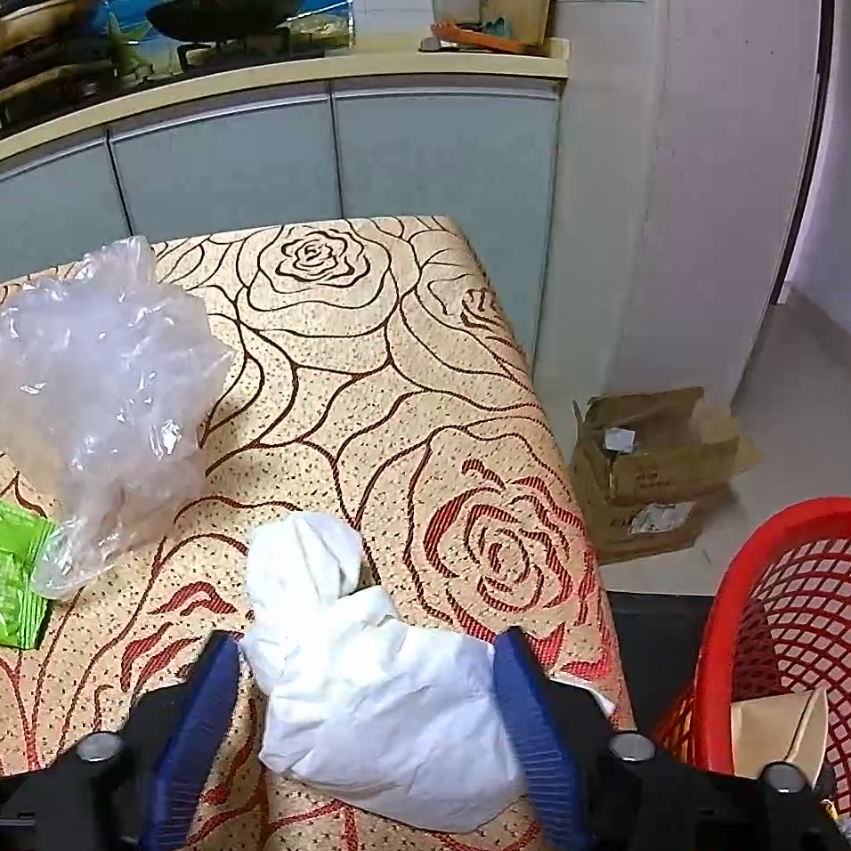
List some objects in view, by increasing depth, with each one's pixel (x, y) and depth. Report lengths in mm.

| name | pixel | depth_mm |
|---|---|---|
| white crumpled cloth | [370, 709] | 100 |
| cardboard box | [648, 470] | 785 |

